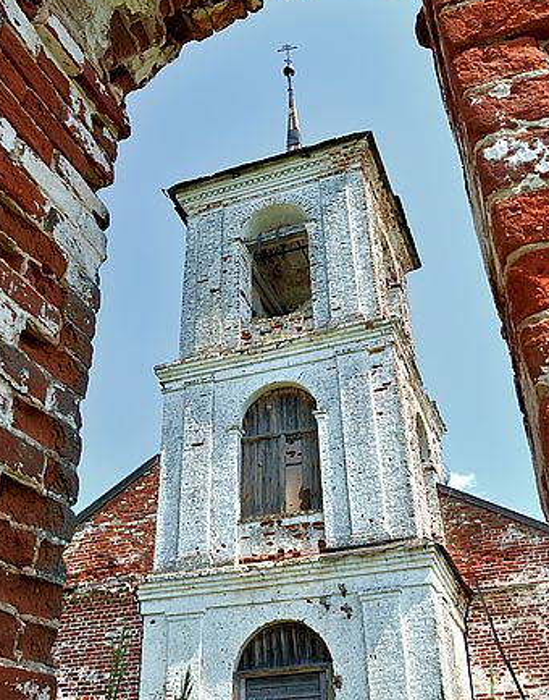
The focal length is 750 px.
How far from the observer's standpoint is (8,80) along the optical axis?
2.00 m

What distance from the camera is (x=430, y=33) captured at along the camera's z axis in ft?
6.18

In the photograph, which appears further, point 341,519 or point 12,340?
point 341,519

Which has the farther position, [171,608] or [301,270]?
[301,270]

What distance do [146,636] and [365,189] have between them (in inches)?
320

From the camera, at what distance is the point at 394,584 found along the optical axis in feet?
31.0

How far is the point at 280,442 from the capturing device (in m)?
11.5

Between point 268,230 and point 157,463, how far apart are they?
487 centimetres

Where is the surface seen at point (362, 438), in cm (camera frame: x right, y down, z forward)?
(127, 128, 1074)

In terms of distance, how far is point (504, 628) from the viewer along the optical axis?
11.0 m

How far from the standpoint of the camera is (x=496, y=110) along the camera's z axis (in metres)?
1.26

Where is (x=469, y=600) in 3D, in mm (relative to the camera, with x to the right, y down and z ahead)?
(3074, 3955, 11703)

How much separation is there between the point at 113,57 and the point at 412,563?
8120mm

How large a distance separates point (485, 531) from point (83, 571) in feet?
21.8

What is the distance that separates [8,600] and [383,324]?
1000cm

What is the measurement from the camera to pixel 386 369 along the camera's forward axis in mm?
11142

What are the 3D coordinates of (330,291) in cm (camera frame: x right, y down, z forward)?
(92, -96, 1239)

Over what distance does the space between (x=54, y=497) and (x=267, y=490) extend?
9.39m

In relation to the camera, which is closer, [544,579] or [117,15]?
[117,15]

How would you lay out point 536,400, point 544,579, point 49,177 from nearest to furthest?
point 536,400, point 49,177, point 544,579

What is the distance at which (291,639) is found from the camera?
32.2ft

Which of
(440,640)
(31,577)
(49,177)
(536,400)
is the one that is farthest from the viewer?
(440,640)

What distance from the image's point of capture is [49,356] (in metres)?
2.02
